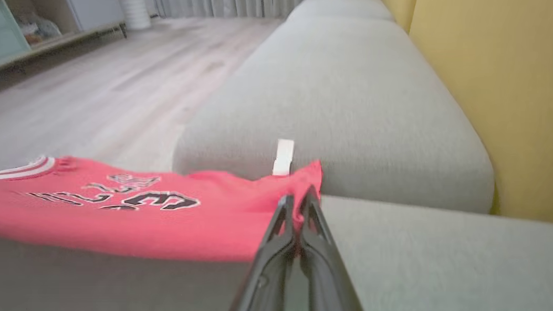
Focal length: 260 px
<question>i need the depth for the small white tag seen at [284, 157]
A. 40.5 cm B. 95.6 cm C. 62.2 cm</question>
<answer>A</answer>
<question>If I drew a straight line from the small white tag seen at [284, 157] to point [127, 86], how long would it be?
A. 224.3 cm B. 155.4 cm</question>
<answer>B</answer>
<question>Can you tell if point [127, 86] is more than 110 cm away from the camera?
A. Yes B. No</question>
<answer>A</answer>
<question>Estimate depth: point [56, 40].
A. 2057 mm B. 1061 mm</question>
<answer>A</answer>
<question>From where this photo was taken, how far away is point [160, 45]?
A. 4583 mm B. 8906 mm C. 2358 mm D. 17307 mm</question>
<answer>C</answer>
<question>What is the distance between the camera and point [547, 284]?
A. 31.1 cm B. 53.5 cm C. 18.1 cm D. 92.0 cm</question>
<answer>C</answer>
